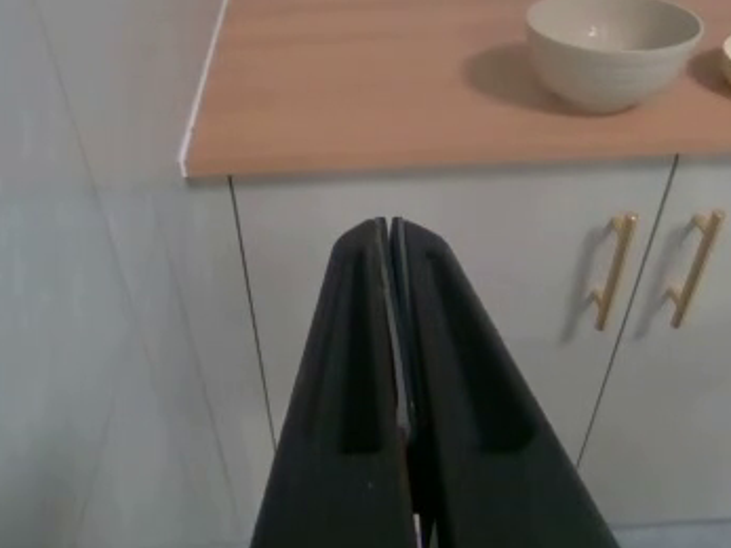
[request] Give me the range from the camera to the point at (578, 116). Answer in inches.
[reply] 25.0
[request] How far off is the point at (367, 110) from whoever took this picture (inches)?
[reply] 25.7
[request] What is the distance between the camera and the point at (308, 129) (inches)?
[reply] 24.5
